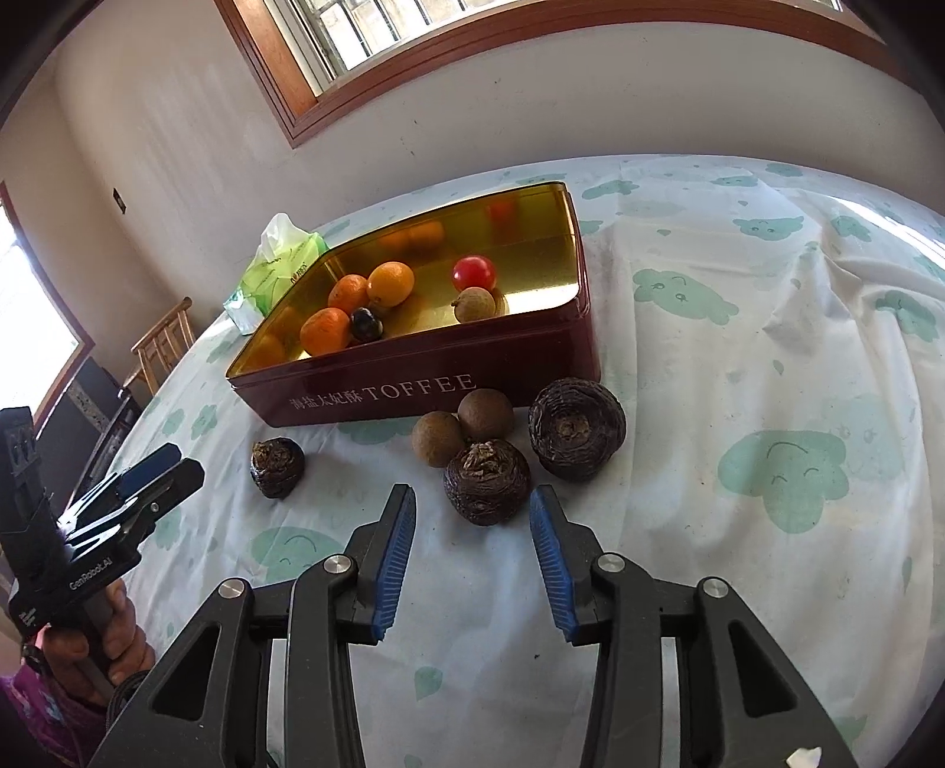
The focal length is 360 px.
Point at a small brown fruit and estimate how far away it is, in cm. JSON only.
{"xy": [437, 436], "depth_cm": 15.3}
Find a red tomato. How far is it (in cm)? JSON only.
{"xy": [473, 270], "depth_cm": 23.0}
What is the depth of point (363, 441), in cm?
19.4
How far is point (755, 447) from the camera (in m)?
0.110
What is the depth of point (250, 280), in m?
0.354
